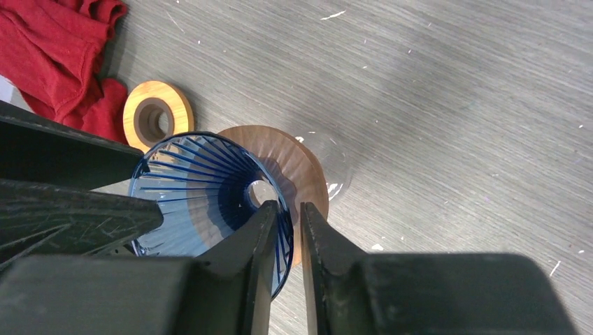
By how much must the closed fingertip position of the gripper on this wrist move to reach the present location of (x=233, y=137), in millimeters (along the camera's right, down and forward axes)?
(-35, -40, 43)

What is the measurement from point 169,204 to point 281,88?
0.197 meters

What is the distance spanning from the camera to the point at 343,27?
299mm

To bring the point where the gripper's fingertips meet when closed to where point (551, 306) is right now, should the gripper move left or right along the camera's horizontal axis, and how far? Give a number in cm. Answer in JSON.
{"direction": "right", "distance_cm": 3.0}

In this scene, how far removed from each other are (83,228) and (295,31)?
0.899 feet

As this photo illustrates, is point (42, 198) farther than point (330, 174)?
No

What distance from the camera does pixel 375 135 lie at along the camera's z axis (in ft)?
0.998

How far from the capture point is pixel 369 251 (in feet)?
1.059

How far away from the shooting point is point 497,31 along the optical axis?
0.846 feet

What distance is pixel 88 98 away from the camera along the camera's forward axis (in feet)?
1.251

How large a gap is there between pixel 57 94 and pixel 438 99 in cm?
44.3

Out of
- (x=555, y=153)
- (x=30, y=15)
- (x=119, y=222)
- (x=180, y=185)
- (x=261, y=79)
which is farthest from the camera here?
(x=30, y=15)

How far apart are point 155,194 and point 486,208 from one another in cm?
28.1

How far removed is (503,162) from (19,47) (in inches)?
22.68

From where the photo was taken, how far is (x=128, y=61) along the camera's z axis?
39.3 centimetres

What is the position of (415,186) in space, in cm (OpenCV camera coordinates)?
(12.1, 1.5, 29.8)

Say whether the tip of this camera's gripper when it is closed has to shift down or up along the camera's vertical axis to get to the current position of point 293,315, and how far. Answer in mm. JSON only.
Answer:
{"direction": "down", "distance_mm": 156}

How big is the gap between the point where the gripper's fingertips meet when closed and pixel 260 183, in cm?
7.3

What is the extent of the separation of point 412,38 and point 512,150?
13.5cm

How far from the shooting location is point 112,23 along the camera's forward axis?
372 millimetres

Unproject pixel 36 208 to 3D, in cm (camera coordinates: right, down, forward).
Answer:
(-8.7, 1.3, 10.1)

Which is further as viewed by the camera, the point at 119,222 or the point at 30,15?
the point at 30,15

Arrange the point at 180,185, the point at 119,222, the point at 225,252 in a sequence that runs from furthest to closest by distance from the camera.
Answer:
the point at 180,185
the point at 119,222
the point at 225,252

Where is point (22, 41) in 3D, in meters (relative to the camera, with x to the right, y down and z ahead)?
(-0.343, -0.165, 0.379)

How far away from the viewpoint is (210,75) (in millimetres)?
356

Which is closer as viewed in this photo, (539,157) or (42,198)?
(42,198)

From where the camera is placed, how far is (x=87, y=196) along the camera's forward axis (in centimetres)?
11.3
